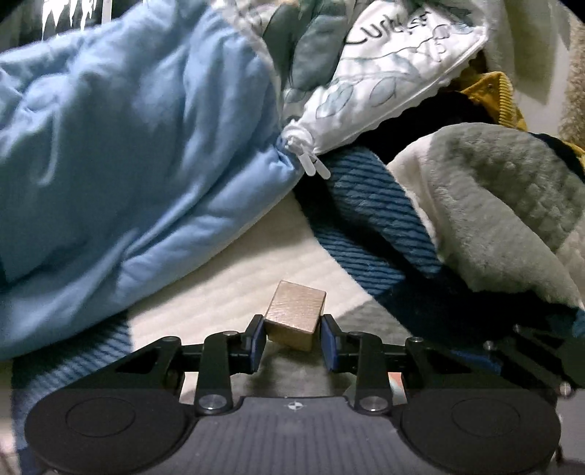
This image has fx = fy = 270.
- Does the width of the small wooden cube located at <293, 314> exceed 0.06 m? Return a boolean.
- False
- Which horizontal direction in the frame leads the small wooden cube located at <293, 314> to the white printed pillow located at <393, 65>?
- Right
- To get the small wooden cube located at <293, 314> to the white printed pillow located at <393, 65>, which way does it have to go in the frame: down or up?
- Up
